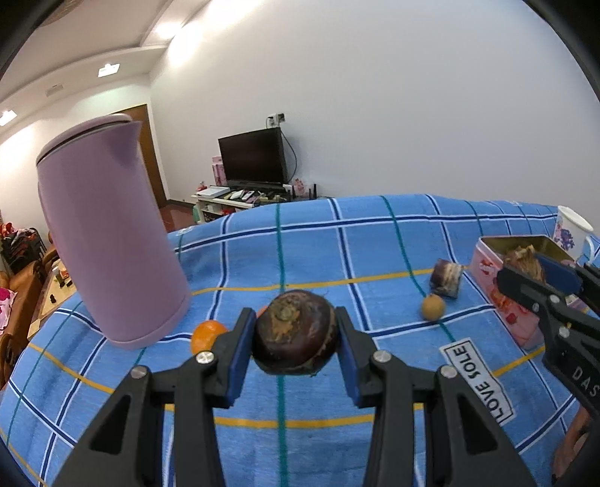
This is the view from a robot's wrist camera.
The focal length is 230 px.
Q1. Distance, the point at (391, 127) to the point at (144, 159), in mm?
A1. Approx. 4013 mm

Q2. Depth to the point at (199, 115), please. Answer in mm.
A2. Approx. 2168 mm

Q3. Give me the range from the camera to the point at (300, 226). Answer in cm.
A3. Approx. 29.6 cm

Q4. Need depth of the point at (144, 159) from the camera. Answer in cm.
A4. Approx. 322.1 cm

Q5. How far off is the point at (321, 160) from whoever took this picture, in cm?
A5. Approx. 151.8 cm

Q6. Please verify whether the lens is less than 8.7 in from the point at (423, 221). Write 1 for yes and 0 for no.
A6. 0

